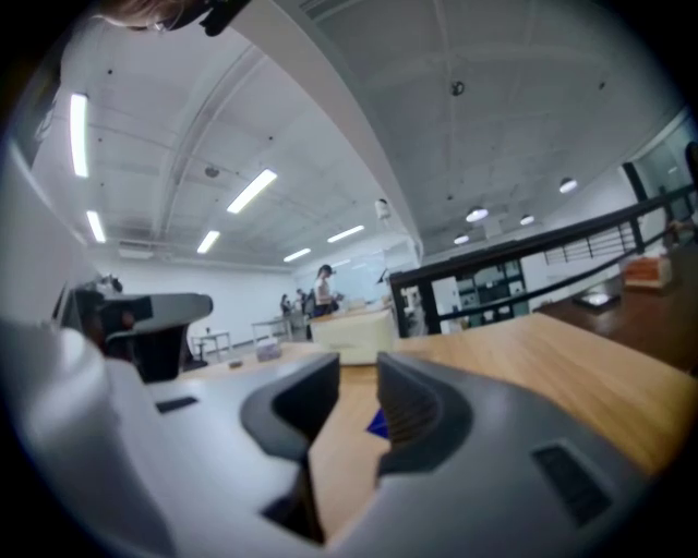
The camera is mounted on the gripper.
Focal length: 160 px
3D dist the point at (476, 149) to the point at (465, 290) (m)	5.70
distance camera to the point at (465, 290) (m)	6.46
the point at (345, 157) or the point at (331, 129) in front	point at (331, 129)
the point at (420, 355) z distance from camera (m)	0.39
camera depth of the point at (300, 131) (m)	2.08
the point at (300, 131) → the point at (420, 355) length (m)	3.22
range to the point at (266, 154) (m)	2.32
